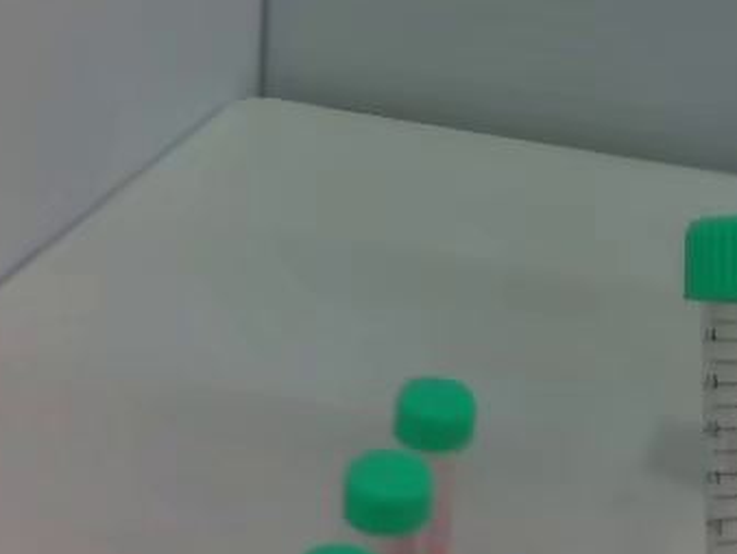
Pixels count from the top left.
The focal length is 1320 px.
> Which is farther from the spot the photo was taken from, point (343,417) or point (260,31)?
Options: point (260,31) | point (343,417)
point (260,31)
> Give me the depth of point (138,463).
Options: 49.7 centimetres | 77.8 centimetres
49.7 centimetres
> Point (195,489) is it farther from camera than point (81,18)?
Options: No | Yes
No
